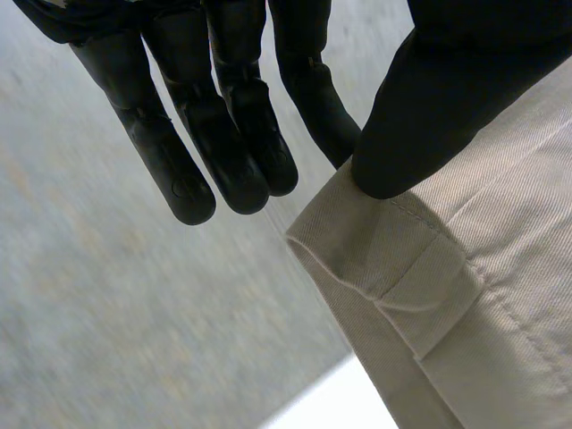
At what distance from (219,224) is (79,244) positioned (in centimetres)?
23.6

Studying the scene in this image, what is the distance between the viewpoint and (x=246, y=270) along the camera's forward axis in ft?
2.161

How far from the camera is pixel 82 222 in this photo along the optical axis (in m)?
0.591

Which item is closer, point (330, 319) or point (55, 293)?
point (55, 293)

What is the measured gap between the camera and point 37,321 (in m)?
0.554

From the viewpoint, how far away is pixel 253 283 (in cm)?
65.9

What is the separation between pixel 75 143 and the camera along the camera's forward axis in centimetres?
60.5

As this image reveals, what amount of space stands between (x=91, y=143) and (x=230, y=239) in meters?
0.297

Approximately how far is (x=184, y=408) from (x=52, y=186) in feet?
1.444

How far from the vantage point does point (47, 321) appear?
55.8cm

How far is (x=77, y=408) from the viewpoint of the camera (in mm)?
553

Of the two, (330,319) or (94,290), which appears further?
(330,319)

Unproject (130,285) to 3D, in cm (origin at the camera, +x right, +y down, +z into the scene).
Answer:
(-26.7, 11.7, 59.9)

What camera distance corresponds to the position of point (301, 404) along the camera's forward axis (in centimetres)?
62.6

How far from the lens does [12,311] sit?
0.547 m

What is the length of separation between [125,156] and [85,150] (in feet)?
0.216

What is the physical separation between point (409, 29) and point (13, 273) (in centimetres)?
96.5

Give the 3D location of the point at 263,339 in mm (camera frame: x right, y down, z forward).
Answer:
(-44, 226, 651)

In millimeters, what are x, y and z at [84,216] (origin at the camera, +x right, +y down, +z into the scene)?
(-344, -1, 593)

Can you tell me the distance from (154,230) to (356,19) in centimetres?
65.3
